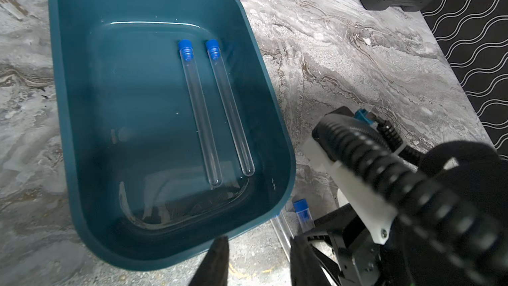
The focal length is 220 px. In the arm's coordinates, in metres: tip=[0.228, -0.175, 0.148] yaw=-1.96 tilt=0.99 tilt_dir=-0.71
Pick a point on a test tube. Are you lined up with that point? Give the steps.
Test tube: at (229, 104)
Where the gripper would land if it went straight down: (198, 246)
Error right in the image ≈ 0.020 m
Error up in the image ≈ 0.141 m
Image right, in the arm's axes = (cos(yaw), sin(yaw)) = (cos(-1.96), sin(-1.96)) = (-0.379, -0.925)
Image up, in the arm's axes = (-sin(yaw), cos(yaw)) = (0.925, -0.379)
Move = error right * image right + error up * image up = 0.020 * (-0.379, -0.925) + 0.141 * (0.925, -0.379) = (0.123, -0.072) m
Target = tip + move = (0.228, -0.175) + (0.123, -0.072) = (0.351, -0.247) m
Length of the move = sqrt(0.123^2 + (-0.072)^2) = 0.143 m
Lined up (within 0.02 m)? 0.143 >= 0.02, so no
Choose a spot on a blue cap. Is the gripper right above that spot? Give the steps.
Blue cap: at (300, 205)
Where the gripper would land if it went straight down: (198, 246)
Error right in the image ≈ 0.112 m
Error up in the image ≈ 0.037 m
Image right, in the arm's axes = (cos(yaw), sin(yaw)) = (cos(-1.96), sin(-1.96)) = (-0.379, -0.925)
Image up, in the arm's axes = (-sin(yaw), cos(yaw)) = (0.925, -0.379)
Move = error right * image right + error up * image up = 0.112 * (-0.379, -0.925) + 0.037 * (0.925, -0.379) = (-0.008, -0.118) m
Target = tip + move = (0.228, -0.175) + (-0.008, -0.118) = (0.220, -0.293) m
Length of the move = sqrt((-0.008)^2 + (-0.118)^2) = 0.118 m
Lined up (within 0.02 m)? 0.118 >= 0.02, so no
